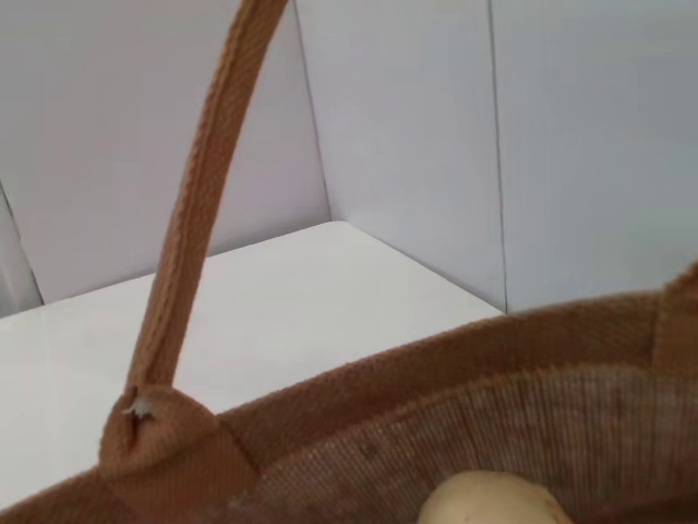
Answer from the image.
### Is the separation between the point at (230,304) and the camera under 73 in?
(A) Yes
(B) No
A

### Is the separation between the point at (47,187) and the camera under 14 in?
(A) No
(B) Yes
A

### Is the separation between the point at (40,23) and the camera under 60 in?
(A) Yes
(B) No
A

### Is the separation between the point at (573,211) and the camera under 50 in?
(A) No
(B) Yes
B

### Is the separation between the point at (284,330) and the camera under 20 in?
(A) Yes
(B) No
B

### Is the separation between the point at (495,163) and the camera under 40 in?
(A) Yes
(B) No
A

